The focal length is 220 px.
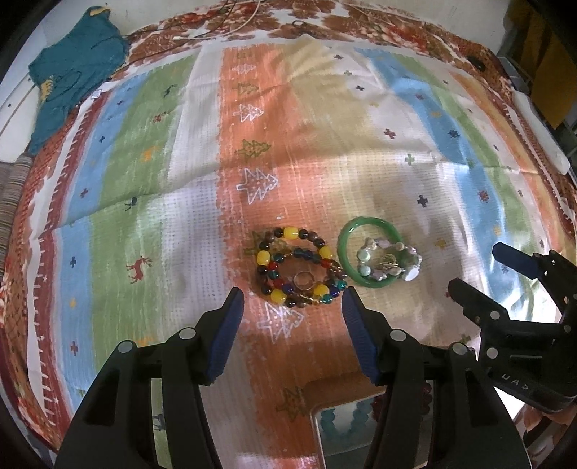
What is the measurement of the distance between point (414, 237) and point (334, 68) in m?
0.34

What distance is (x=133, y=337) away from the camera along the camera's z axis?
16.6 cm

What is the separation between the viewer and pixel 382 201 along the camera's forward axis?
0.774 feet

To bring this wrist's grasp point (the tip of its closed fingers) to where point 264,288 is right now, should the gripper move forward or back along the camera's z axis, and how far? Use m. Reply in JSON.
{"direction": "forward", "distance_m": 0.065}

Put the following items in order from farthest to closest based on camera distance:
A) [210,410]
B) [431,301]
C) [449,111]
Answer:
[449,111]
[431,301]
[210,410]

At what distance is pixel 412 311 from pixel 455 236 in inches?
4.39

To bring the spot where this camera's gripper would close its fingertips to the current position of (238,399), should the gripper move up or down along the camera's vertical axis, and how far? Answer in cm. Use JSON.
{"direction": "down", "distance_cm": 10.8}

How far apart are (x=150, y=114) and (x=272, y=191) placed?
0.877ft

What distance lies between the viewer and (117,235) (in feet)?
0.65

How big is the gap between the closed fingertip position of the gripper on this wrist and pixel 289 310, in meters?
0.07

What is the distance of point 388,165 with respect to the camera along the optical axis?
0.800 ft

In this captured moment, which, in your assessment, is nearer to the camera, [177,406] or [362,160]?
[177,406]

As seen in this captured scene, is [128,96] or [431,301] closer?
[431,301]

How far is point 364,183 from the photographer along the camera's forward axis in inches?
9.45

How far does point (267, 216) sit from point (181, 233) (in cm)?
9.0

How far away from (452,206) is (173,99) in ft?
1.50

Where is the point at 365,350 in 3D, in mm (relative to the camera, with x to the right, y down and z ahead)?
(30, 46, 79)

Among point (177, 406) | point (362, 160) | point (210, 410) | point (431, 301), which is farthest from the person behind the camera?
point (362, 160)

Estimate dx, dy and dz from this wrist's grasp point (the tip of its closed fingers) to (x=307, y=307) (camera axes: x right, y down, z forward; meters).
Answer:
(0.014, 0.029, 0.066)

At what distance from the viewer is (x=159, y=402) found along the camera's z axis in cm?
14.3

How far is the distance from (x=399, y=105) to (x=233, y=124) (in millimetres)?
275

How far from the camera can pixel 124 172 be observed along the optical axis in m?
0.23

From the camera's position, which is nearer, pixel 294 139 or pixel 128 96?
pixel 294 139

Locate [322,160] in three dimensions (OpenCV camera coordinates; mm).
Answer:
(34, -86, 232)

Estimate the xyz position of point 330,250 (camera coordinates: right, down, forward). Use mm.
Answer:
(37, 12, 213)

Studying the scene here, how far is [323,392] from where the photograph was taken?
139 mm

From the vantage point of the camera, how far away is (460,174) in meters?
0.25
